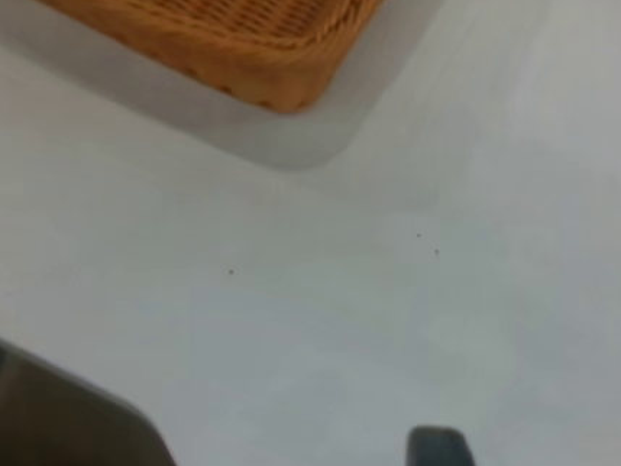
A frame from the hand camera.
Question: how far the surface at (132, 5) from the basket near (258, 47)
Roughly is fine. Write numbers in words.
Answer: Seventy millimetres

Question: What distance is the surface at (365, 365) from the camera at? Roughly is fine. Write numbers in words.
Answer: Four hundred forty millimetres

Question: how far between the surface at (495, 81) and the surface at (352, 397)
Roughly is fine. Write numbers in words.
Answer: Two hundred sixteen millimetres

Question: How far is the surface at (245, 284) to the surface at (471, 193)? Roughly is fine. Write numbers in words.
Answer: One hundred thirty-six millimetres

Question: For my depth test, please say which of the surface at (452, 462) and the basket near (258, 47) is the farther object.
Answer: The basket near (258, 47)

Question: Nearer to camera: the surface at (245, 284), or the surface at (495, 81)?
Answer: The surface at (245, 284)

Question: Compute the depth of the surface at (352, 397) in camera coordinates. Roughly is fine. Write numbers in words.
Answer: Four hundred thirty-two millimetres

Question: Where along the depth axis is the surface at (471, 193), counting from the camera? Roughly is fine. Write numbers in words.
Answer: Four hundred ninety-two millimetres

